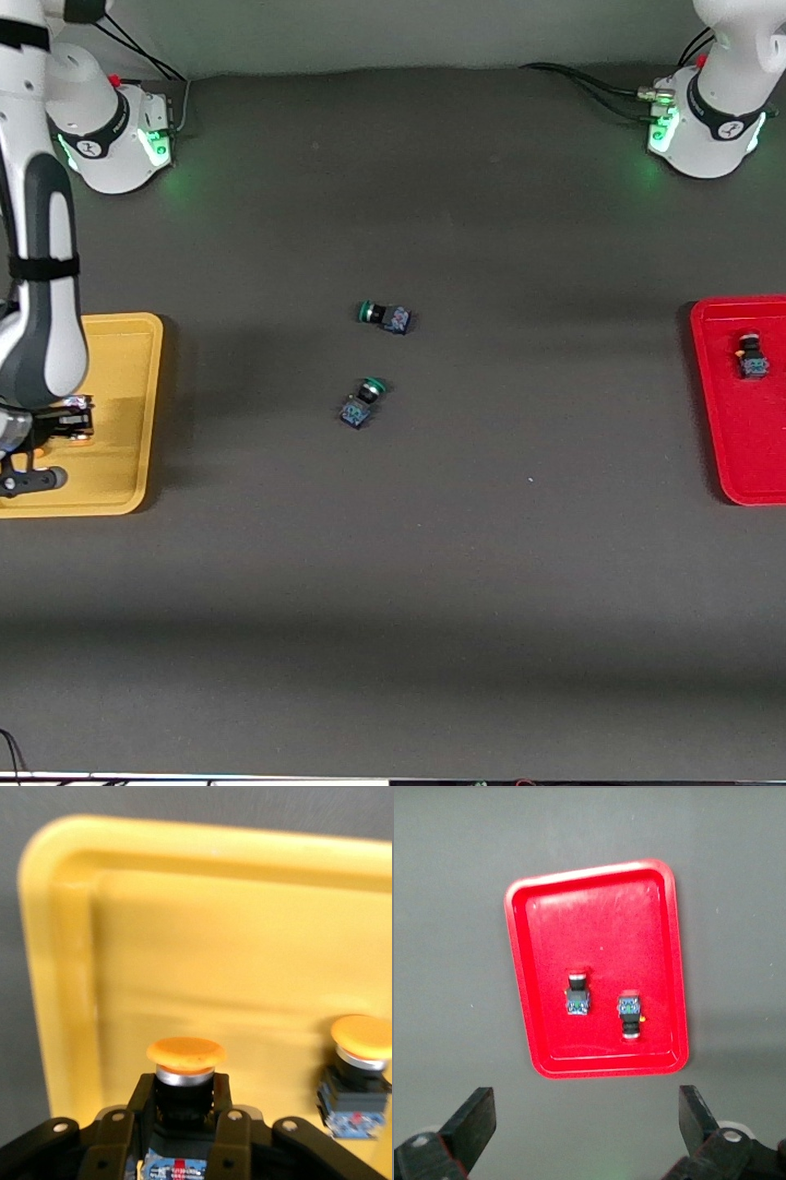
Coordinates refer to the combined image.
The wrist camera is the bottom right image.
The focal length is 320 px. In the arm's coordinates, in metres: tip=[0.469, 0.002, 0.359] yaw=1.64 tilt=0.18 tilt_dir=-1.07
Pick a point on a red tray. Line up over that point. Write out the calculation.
Red tray: at (590, 902)
Where the gripper would land: (637, 990)
Gap right in the picture ~ -0.073 m
Gap up in the picture ~ 0.140 m
Picture right, in the arm's axes = (cos(yaw), sin(yaw)) = (cos(1.64), sin(1.64)) = (-0.069, 0.998)
Picture up, in the arm's axes = (-sin(yaw), cos(yaw)) = (-0.998, -0.069)
Move = gap right * picture right + gap up * picture up = -0.073 * (-0.069, 0.998) + 0.140 * (-0.998, -0.069) = (-0.135, -0.083) m
New position = tip + move = (0.469, 0.002) + (-0.135, -0.083) = (0.334, -0.081) m
Length of the move = sqrt((-0.135)**2 + (-0.083)**2) = 0.158 m
Lined up to begin with (within 0.02 m)? 0.158 >= 0.02, so no
